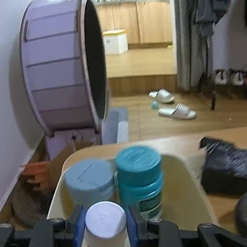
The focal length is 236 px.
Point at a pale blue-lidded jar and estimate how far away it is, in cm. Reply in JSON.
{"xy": [88, 180], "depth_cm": 22.2}
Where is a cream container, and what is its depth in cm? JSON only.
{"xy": [199, 192], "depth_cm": 20.1}
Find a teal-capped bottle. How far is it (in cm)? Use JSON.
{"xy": [139, 173], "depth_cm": 21.0}
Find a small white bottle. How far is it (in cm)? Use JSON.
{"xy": [105, 232], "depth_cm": 12.6}
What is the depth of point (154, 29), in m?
2.965
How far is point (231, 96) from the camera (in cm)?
182.2
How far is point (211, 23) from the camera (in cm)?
134.2
